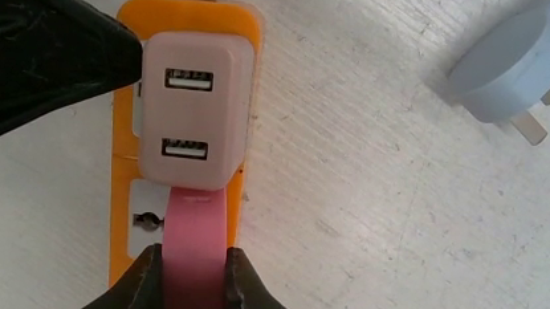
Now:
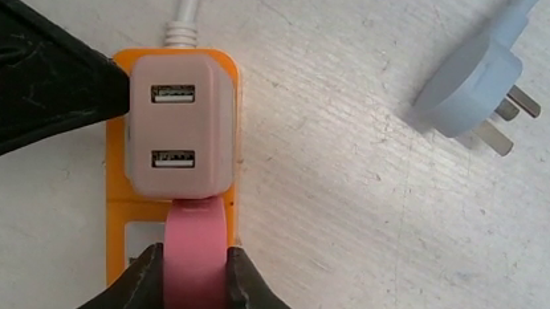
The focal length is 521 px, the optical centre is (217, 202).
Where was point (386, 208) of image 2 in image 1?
[401, 180]
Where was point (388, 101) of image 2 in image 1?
[421, 68]
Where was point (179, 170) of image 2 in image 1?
[190, 161]
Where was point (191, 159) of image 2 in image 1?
[203, 150]
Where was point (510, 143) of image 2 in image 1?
[545, 133]
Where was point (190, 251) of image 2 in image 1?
[190, 248]
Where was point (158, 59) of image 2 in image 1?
[175, 37]
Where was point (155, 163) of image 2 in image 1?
[165, 151]
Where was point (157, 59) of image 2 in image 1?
[174, 37]
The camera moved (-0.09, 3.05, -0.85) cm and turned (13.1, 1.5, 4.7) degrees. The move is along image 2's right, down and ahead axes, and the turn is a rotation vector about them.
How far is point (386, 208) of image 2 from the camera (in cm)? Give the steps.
In image 1: (401, 180)
Lens distortion: small
Corrected for the turn = (401, 180) rotated by (-13.1, -1.5, -4.7) degrees = (391, 285)
Shift in y = 285 - 208 = 77 px
Pixels from centre = 285 - 202 = 83 px
Depth = (focal length * move down - pixels from centre * move ahead) / shift = (521 * 3.05 - 83 * (-0.85)) / 77 = (1589.05 - (-70.55)) / 77 = 1659.6 / 77 = 21.6 cm
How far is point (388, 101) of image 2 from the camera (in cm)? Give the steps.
In image 1: (421, 68)
Lens distortion: small
Corrected for the turn = (421, 68) rotated by (-13.1, -1.5, -4.7) degrees = (392, 176)
Shift in y = 176 - 101 = 75 px
Pixels from centre = 176 - 202 = -26 px
Depth = (focal length * move down - pixels from centre * move ahead) / shift = (521 * 3.05 - (-26) * (-0.85)) / 75 = (1589.05 - 22.1) / 75 = 1566.95 / 75 = 20.9 cm
